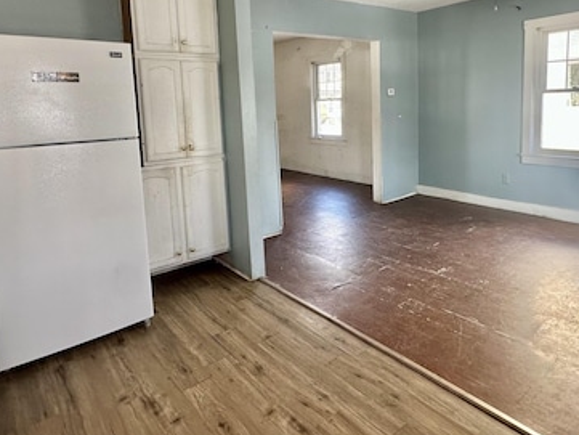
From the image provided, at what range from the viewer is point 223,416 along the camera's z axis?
2018 millimetres

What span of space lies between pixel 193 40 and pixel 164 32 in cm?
22

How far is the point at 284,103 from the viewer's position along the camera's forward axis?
25.1 ft

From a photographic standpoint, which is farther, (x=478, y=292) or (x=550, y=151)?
(x=550, y=151)

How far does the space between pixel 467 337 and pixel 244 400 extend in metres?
1.31

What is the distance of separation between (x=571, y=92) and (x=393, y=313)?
3.27m

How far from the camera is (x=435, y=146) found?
5310 mm

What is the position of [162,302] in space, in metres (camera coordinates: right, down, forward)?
(-0.89, 0.57, 3.12)

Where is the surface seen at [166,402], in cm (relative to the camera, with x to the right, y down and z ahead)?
(-57, 84, 214)

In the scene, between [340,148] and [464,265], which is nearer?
[464,265]

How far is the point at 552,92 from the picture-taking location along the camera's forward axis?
4.01m

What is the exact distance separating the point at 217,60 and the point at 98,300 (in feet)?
6.22

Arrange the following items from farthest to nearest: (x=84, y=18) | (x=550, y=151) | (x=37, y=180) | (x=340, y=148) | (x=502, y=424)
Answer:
(x=340, y=148), (x=550, y=151), (x=84, y=18), (x=37, y=180), (x=502, y=424)

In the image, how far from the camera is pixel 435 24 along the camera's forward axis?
4812 millimetres

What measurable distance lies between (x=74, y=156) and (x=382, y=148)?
3.81m

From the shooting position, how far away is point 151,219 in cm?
317

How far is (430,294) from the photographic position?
9.59 ft

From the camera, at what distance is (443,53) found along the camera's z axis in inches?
190

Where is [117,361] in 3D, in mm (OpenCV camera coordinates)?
(-931, 758, 2475)

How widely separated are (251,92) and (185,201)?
39.8 inches

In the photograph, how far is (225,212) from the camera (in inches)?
137

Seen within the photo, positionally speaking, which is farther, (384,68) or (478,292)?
(384,68)

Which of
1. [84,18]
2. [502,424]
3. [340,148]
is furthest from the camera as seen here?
[340,148]
